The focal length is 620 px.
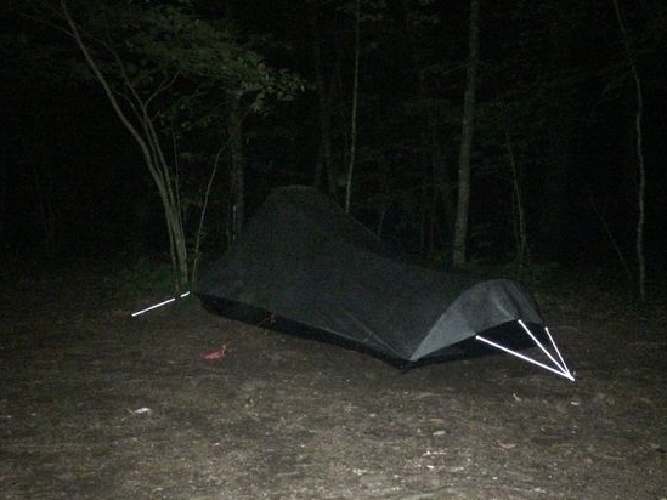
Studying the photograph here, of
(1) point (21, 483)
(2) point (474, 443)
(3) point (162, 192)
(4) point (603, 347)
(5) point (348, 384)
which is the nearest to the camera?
(1) point (21, 483)

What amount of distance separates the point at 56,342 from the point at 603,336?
6.78 m

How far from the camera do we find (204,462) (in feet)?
14.0

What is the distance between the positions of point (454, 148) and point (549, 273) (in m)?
6.58

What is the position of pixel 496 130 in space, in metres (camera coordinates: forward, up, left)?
(12.44, 2.39, -3.26)

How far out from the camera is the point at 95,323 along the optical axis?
27.3ft

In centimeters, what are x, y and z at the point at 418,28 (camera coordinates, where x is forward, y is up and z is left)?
(1429, 505, -194)

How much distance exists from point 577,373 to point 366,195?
12.4 m

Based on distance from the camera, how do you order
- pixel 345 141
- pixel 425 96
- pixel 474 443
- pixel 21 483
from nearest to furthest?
pixel 21 483
pixel 474 443
pixel 425 96
pixel 345 141

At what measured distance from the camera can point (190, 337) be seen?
25.3 ft

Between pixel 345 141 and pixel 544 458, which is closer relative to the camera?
pixel 544 458

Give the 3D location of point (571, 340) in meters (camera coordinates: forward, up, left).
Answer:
(7.86, -1.16, -3.05)

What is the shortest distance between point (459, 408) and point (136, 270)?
7431 millimetres

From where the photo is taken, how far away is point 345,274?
23.9ft

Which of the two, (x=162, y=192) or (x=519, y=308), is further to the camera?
(x=162, y=192)

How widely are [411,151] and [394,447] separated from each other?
1273cm

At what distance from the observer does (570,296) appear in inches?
420

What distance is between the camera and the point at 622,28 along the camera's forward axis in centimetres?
926

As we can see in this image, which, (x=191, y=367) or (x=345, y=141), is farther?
(x=345, y=141)

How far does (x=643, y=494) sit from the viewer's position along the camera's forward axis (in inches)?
152

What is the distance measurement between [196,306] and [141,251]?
7540 millimetres

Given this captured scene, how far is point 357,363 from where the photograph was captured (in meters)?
6.79

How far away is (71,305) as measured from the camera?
9.46 m
